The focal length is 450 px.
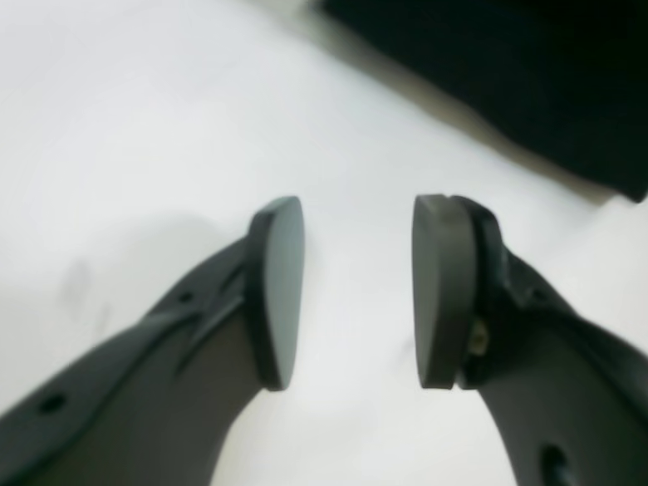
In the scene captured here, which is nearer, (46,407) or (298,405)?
(46,407)

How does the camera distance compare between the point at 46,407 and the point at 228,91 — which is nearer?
the point at 46,407

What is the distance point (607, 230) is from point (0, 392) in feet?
0.811

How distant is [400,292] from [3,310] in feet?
0.494

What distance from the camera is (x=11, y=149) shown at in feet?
0.598

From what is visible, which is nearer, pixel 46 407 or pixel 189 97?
pixel 46 407

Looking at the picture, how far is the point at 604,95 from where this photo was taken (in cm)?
17.4

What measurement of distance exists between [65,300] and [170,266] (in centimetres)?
4.1

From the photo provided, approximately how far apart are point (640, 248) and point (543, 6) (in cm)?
10.7

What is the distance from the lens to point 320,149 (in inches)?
7.11

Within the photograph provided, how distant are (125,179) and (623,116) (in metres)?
0.199

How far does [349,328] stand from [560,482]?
116 mm

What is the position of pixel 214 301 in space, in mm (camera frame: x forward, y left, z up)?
(86, 20, -11)

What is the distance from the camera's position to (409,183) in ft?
0.589

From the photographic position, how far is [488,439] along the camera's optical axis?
0.579 ft

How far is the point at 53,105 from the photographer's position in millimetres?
182

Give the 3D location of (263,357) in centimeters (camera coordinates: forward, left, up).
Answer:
(9.4, 1.2, -2.4)

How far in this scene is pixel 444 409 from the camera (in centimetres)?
17.8

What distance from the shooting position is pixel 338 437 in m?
0.180

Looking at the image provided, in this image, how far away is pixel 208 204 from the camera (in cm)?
18.1

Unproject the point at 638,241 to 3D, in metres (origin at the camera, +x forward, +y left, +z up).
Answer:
(0.177, -0.132, 0.001)
